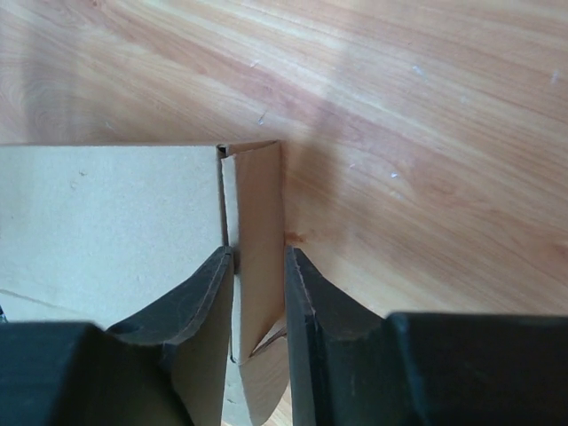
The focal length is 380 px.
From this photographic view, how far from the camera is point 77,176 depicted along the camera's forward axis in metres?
0.17

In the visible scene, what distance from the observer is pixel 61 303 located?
0.20 m

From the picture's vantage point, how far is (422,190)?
0.502ft

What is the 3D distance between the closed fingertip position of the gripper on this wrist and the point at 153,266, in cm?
4.8

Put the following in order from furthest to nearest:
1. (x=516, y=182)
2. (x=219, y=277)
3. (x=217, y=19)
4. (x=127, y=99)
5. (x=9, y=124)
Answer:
(x=9, y=124), (x=127, y=99), (x=217, y=19), (x=516, y=182), (x=219, y=277)

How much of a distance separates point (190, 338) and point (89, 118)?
0.25 metres

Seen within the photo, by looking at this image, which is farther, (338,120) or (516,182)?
(338,120)

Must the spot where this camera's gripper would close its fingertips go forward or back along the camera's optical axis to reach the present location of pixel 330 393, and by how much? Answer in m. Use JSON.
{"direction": "back", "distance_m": 0.090}

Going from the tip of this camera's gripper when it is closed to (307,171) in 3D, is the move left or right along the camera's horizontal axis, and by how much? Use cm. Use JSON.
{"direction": "right", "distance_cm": 2.7}

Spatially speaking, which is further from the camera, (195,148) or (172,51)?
(172,51)

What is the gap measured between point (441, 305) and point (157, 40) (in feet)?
0.65

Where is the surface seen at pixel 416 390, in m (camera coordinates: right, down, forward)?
(0.011, 0.015, 0.032)

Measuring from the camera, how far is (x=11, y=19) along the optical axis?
28.4cm

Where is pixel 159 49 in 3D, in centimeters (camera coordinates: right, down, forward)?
(-7.0, -9.2, 20.9)

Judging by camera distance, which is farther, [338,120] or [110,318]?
[110,318]

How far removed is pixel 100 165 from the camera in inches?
6.50

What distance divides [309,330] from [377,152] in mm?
102

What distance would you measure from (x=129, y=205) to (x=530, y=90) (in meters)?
0.16

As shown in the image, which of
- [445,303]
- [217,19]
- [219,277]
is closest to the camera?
[219,277]

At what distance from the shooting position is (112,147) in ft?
0.53

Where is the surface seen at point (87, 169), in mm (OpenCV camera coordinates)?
(-91, -20, 169)

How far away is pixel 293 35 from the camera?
16.5 centimetres

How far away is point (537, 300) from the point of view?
5.58 inches

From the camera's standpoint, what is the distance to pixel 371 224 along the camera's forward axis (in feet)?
0.55

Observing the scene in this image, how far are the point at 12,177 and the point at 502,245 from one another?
0.23m

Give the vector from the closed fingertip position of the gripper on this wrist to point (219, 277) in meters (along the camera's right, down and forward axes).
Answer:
(-0.003, 0.001, -0.040)

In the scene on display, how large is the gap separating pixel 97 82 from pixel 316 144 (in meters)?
0.17
